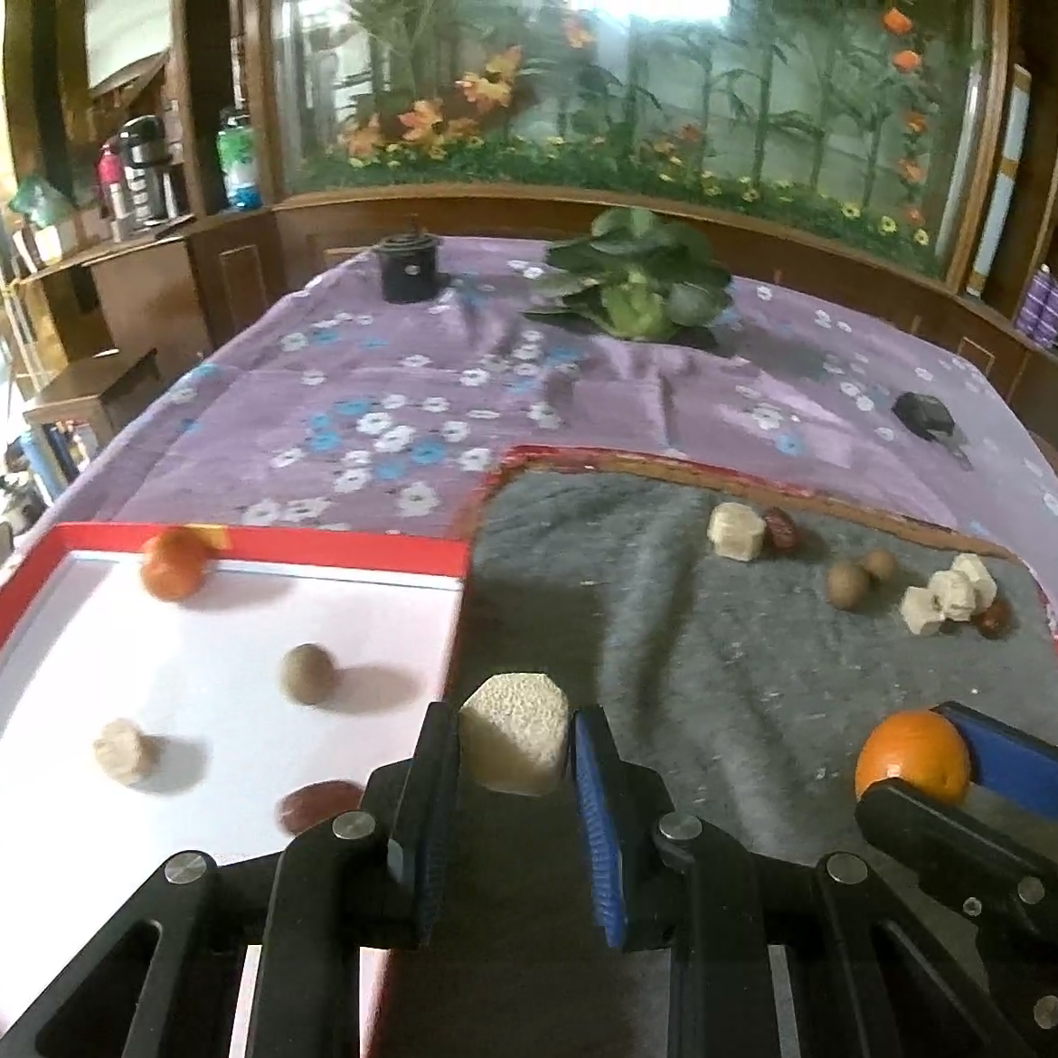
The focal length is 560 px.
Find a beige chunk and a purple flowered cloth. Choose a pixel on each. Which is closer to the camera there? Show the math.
Beige chunk: pixel (516, 716), depth ~ 11.8 cm
Purple flowered cloth: pixel (350, 410), depth ~ 36.5 cm
Depths: 11.8 < 36.5
Closer to the camera: beige chunk
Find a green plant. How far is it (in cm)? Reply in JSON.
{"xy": [647, 275], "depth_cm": 39.3}
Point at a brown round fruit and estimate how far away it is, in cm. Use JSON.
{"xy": [847, 585], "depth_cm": 24.3}
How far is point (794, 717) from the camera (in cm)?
21.5
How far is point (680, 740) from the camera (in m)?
0.208
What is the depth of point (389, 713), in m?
0.206
